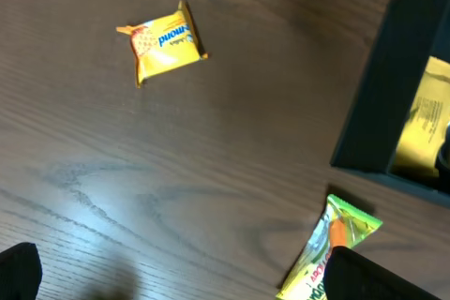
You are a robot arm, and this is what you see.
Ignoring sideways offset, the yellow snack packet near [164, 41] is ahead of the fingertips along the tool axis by nine inches.
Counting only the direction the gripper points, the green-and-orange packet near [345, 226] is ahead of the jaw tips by six inches.
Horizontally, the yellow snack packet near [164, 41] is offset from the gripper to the left.
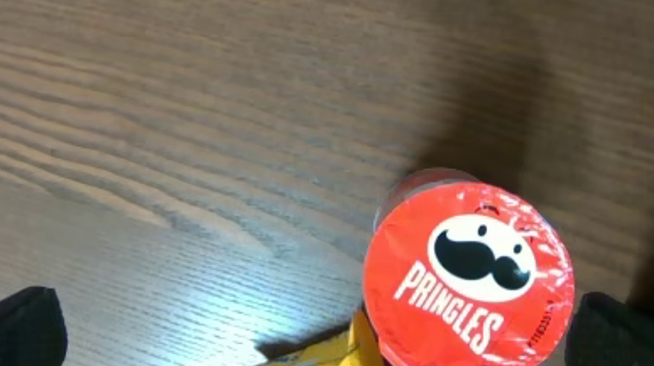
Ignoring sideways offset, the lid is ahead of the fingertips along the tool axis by three inches.
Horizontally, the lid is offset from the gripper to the right.
